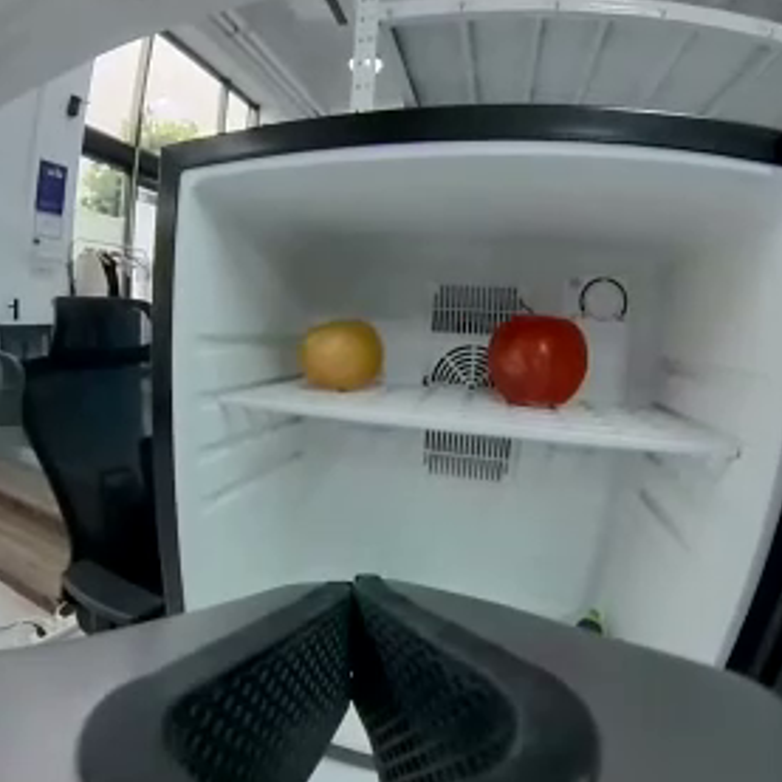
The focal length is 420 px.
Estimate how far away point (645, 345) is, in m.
0.356
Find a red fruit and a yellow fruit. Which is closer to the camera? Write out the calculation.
Red fruit: pixel (540, 354), depth ≈ 29.7 cm
Yellow fruit: pixel (340, 354), depth ≈ 33.5 cm
Depths: 29.7 < 33.5
Answer: red fruit
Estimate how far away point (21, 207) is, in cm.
287.5
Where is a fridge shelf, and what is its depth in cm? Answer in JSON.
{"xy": [467, 416], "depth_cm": 27.2}
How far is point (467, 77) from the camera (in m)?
1.064
